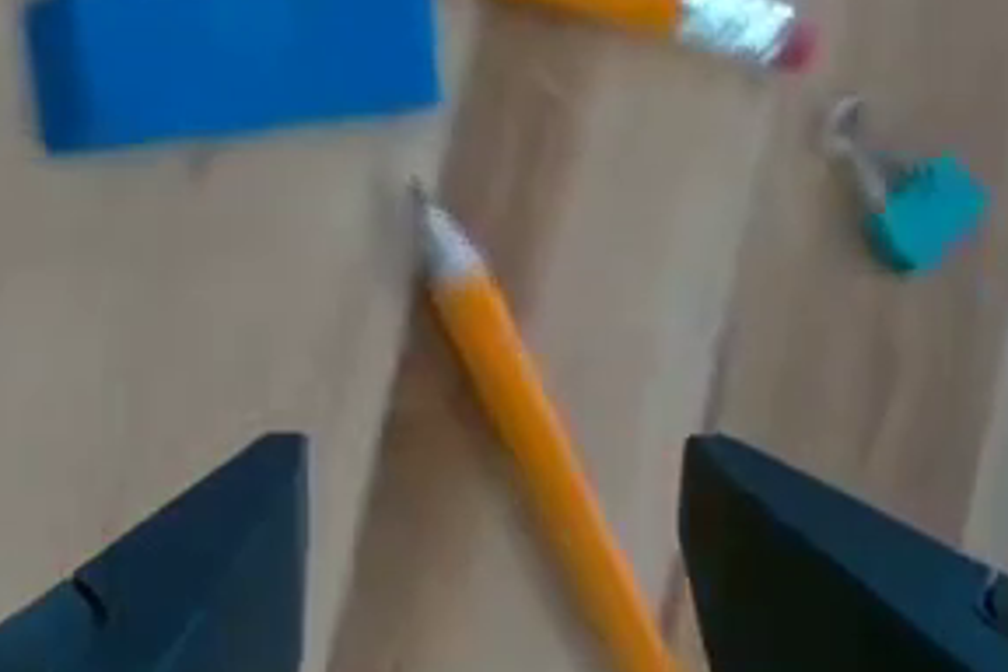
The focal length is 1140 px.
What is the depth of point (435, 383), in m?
0.149
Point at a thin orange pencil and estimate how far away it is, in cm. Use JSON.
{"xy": [575, 547], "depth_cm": 15.0}
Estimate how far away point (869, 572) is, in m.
0.075
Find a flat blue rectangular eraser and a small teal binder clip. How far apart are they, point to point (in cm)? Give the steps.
Flat blue rectangular eraser: pixel (236, 47), depth ≈ 13.7 cm
Small teal binder clip: pixel (918, 204), depth ≈ 15.9 cm
Gap in the image plane ≈ 9.4 cm
Depth gap = 15.9 - 13.7 = 2.2 cm
Total distance = sqrt(gap in the image plane^2 + depth gap^2) = sqrt(9.4^2 + 2.2^2) = 9.7 cm
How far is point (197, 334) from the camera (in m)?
0.143
